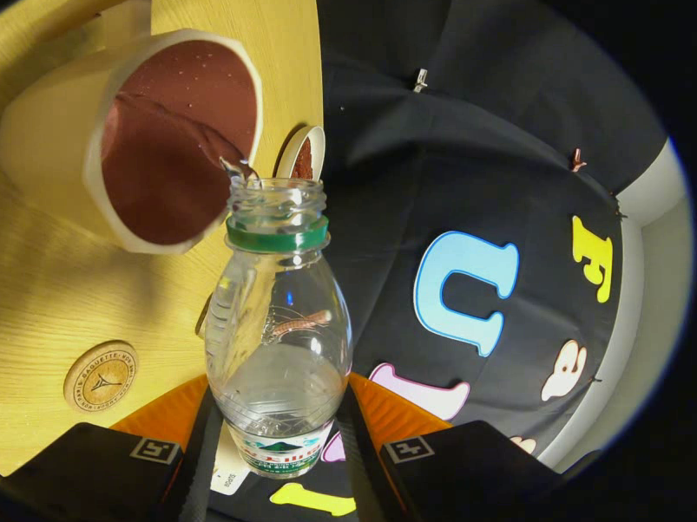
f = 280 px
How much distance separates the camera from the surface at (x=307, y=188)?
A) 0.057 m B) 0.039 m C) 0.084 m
C
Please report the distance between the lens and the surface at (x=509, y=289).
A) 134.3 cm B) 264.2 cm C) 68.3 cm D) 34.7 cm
C
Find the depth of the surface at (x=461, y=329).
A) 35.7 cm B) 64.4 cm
B
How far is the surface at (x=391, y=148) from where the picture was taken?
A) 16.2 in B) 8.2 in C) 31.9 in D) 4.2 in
C
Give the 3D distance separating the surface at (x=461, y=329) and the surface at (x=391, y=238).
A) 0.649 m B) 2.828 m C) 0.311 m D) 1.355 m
C
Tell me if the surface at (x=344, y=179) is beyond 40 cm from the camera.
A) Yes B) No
A
